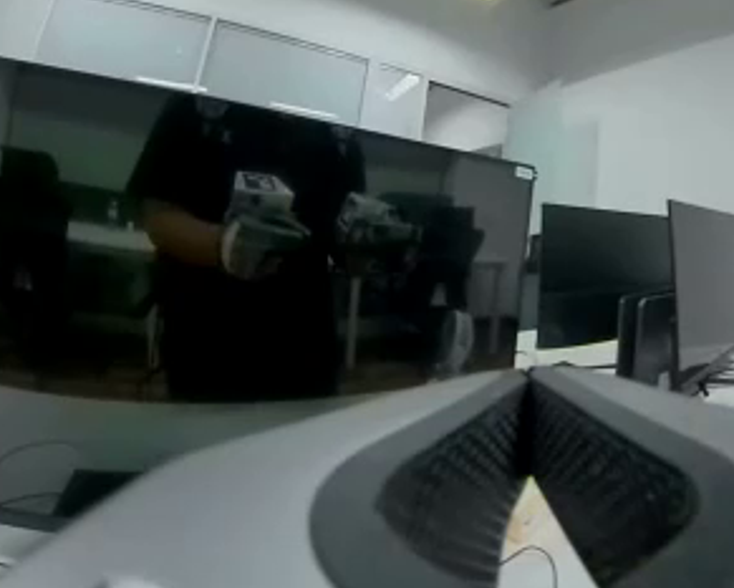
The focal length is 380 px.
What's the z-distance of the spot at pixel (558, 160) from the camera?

The spot at pixel (558, 160) has a depth from the camera of 2.369 meters.

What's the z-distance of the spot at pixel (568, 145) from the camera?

The spot at pixel (568, 145) has a depth from the camera of 2.486 meters.

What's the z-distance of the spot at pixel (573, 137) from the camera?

The spot at pixel (573, 137) has a depth from the camera of 2.574 meters.

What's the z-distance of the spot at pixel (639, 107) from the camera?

The spot at pixel (639, 107) has a depth from the camera of 1.960 meters.

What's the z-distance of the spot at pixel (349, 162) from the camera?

The spot at pixel (349, 162) has a depth from the camera of 0.307 meters.

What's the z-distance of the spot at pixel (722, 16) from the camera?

The spot at pixel (722, 16) has a depth from the camera of 1.235 meters.

